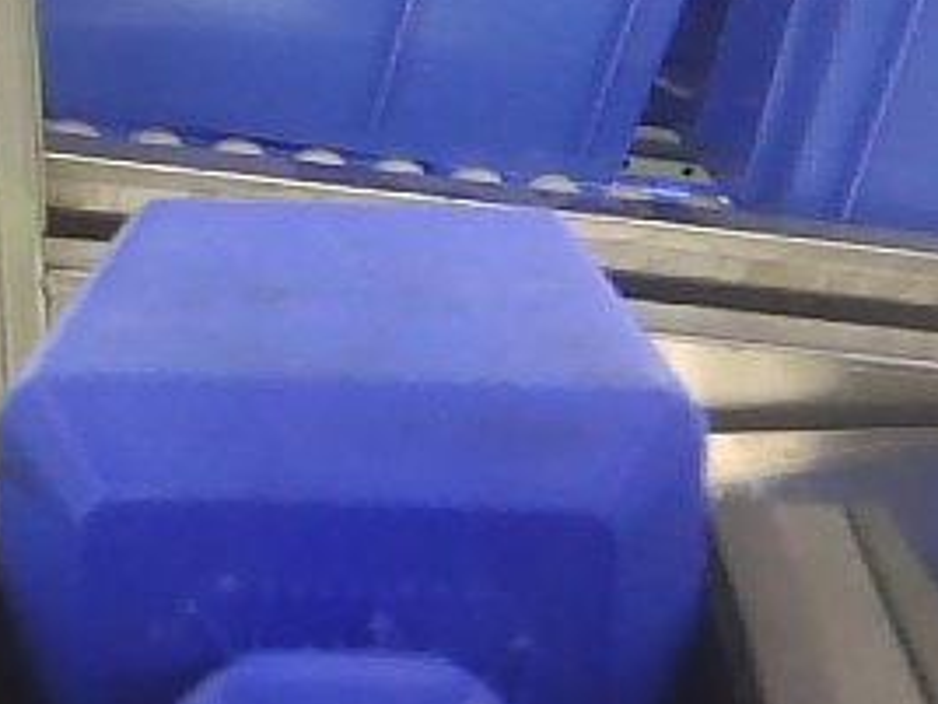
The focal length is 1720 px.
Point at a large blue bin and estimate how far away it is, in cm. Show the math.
Position in the image: (351, 471)
Edge pixels: (15, 626), (694, 626)
Size in the image = 694 - 15 = 679 px
Physical size ≈ 3.9 cm
Depth = focal length × physical size / size in the image = 1720 × 3.9 / 679 = 9.9 cm
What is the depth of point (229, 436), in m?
0.095
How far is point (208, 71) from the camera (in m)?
0.705
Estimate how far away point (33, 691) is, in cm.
10.0
